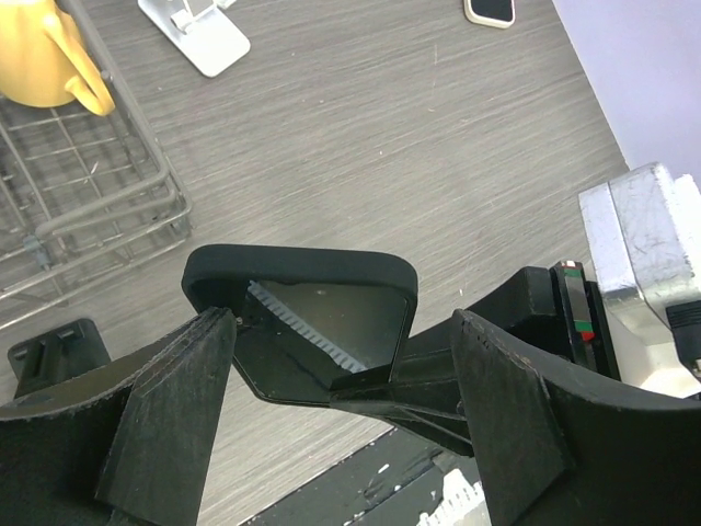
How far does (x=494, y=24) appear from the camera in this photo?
59.0 cm

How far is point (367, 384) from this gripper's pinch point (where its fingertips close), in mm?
70

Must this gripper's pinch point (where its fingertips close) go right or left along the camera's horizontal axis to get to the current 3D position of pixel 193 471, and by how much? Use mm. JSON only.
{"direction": "left", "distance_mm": 37}

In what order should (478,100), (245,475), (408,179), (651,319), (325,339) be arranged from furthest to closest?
(478,100) → (408,179) → (245,475) → (325,339) → (651,319)

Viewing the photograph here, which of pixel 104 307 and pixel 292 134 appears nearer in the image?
pixel 104 307

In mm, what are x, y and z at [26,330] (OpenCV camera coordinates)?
(-291, 58, 381)

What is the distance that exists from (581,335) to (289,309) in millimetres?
104

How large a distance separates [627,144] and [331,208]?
480 mm

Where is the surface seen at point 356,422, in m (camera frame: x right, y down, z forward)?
(0.005, 0.169, 0.462)

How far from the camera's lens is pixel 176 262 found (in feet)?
1.40

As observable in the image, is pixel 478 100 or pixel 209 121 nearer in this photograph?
pixel 209 121

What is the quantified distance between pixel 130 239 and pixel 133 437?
37.2 centimetres

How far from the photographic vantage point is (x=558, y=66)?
0.62 meters

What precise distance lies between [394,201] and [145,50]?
31.2 centimetres

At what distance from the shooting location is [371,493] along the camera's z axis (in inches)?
17.93

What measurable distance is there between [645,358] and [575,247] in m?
0.51

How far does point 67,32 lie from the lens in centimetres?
30.8

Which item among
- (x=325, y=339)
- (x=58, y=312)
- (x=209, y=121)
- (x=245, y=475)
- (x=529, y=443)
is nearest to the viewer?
(x=529, y=443)

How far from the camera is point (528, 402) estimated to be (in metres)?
0.09

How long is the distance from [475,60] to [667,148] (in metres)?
0.31

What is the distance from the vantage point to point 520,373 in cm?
8.9

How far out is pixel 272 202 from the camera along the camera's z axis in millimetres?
466

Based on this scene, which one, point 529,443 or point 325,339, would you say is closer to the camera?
point 529,443

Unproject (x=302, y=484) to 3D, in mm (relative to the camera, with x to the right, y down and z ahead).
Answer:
(-50, 224, 436)

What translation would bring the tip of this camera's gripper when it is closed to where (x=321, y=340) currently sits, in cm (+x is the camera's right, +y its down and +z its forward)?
(-0.8, 1.0, 1.3)

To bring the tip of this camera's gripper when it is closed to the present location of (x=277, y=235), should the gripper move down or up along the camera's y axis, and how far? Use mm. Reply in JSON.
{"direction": "up", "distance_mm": 51}

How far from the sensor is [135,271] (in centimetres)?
41.5
